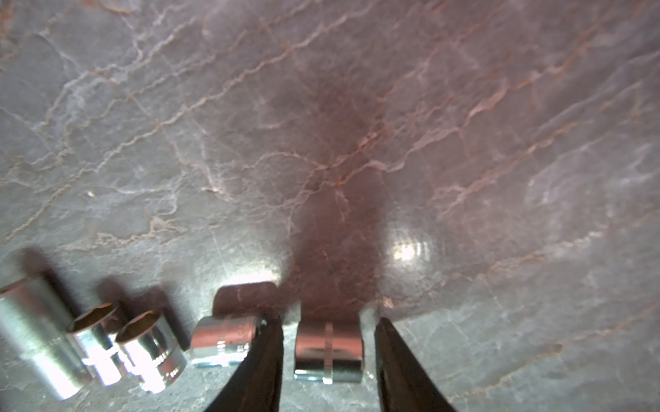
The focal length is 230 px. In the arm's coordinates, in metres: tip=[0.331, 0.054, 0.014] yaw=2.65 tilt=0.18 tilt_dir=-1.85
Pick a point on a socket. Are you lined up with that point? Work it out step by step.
Socket: pixel (327, 350)
Where the gripper would land: (327, 335)
Error right in the image ≈ 0.001 m
Error up in the image ≈ 0.003 m
Image right, in the arm's axes = (cos(yaw), sin(yaw)) = (cos(2.65), sin(2.65)) = (-0.882, 0.472)
Image up, in the arm's axes = (-sin(yaw), cos(yaw)) = (-0.472, -0.882)
Move = error right · image right + error up · image up = 0.001 · (-0.882, 0.472) + 0.003 · (-0.472, -0.882) = (-0.002, -0.002) m
Target = tip + move = (0.331, 0.054) + (-0.002, -0.002) = (0.329, 0.052) m
Length of the move = √((-0.002)² + (-0.002)²) = 0.003 m
Lined up (within 0.02 m)? 0.003 < 0.02, so yes
